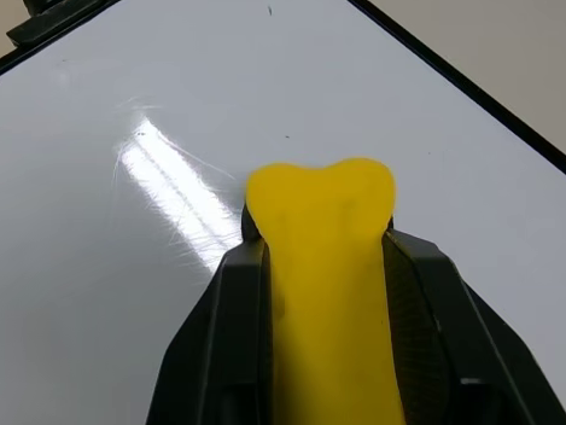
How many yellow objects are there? There is one yellow object.
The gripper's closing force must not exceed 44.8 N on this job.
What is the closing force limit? 44.8 N
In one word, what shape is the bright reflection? Elongated
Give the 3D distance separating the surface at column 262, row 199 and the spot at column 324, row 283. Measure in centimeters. 2.2
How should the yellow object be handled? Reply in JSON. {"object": "yellow object", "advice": "Hold it steadily by its sides and set it down gently on the surface."}
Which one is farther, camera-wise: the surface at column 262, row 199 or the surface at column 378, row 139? surface at column 378, row 139
